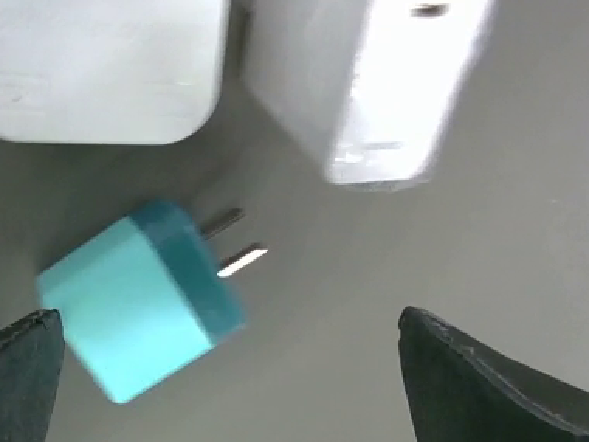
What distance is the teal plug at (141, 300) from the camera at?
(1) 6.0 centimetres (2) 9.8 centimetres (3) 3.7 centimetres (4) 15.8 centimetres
4
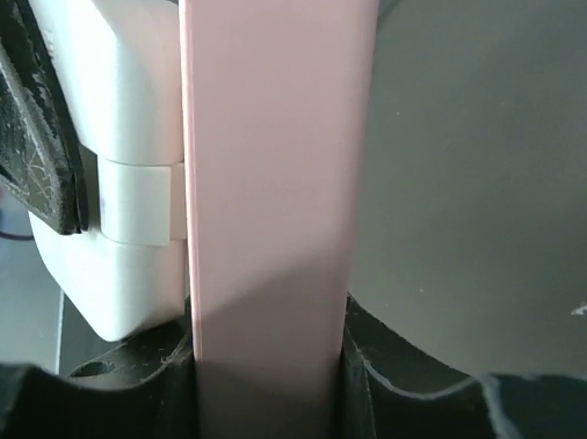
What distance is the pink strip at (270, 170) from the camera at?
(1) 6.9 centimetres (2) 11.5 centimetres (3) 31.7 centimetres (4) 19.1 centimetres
1
